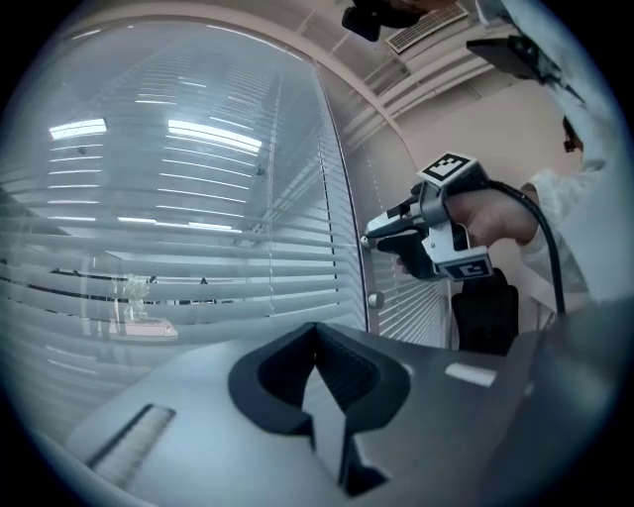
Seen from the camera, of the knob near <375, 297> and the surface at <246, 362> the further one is the knob near <375, 297>.
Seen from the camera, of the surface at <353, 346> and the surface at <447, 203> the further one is the surface at <447, 203>.
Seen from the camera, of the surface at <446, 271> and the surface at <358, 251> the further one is the surface at <358, 251>.
